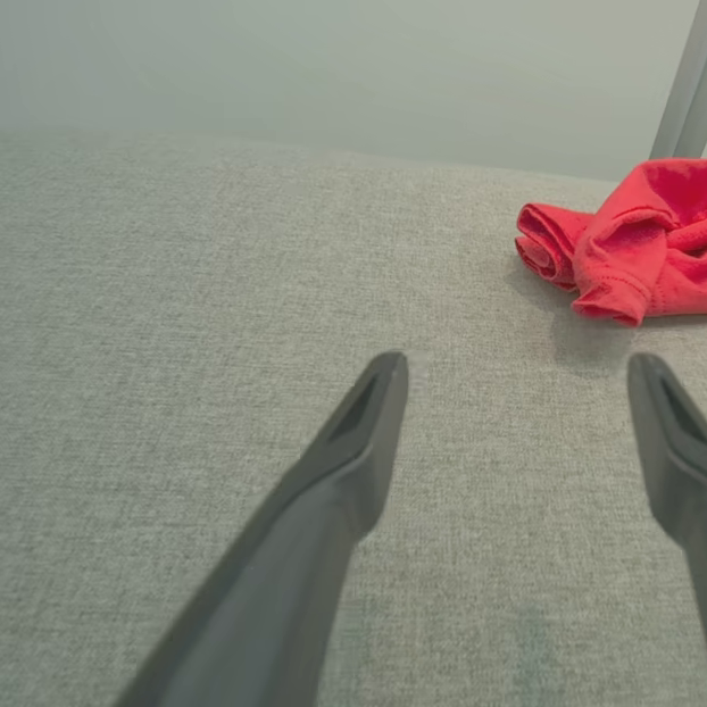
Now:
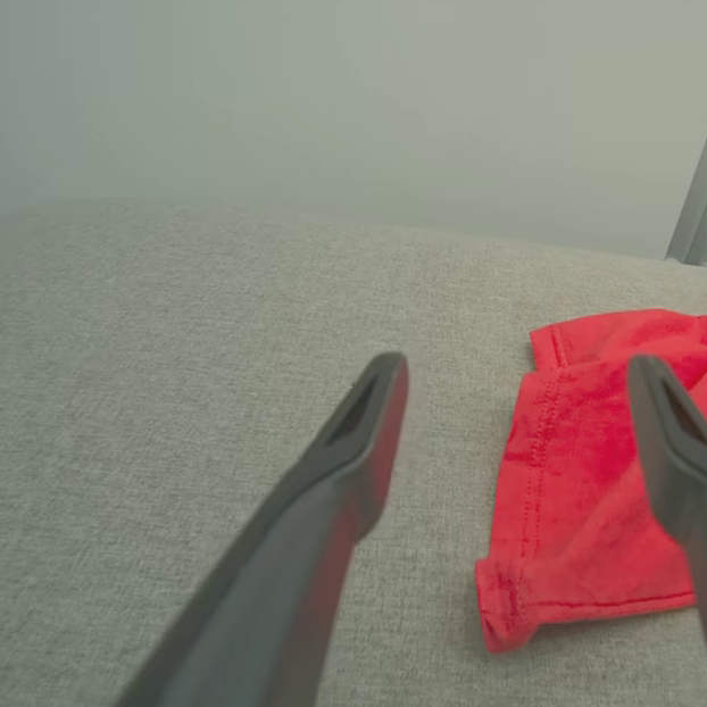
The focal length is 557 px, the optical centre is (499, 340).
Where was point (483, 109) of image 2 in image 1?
[434, 16]
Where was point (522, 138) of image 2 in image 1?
[479, 49]
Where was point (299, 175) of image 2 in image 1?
[230, 100]
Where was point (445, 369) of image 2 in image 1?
[374, 316]
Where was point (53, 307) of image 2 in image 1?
out of view
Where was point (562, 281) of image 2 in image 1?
[520, 206]
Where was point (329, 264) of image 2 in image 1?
[241, 194]
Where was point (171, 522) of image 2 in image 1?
[10, 527]
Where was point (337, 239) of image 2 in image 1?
[254, 165]
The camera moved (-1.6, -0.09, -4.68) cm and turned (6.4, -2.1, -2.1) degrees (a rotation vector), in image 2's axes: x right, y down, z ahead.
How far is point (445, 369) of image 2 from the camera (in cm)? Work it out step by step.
Match in image 1: (374, 316)
Lens distortion: small
Without the rotation = (374, 316) rotated by (-6.4, 2.1, 2.1) degrees = (395, 374)
Disparity in x = 395 - 445 = -50 px
Pixels from centre = 395 - 499 = -104 px
Depth = (focal length · move right - pixels from centre · move ahead) / disparity = (557 · (-1.6) - (-104) · (-4.68)) / (-50) = (-891.2 - 486.72) / (-50) = -1377.92 / (-50) = 27.6 cm
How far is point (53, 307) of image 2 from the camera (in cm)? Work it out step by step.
Match in image 1: out of view, so can't triangulate
Estimated depth ≈ 28.2 cm
